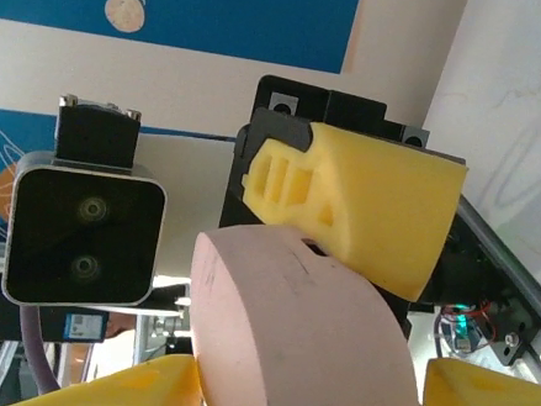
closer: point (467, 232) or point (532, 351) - Point (532, 351).
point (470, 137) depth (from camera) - 0.59 metres.
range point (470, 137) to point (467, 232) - 0.12 metres.
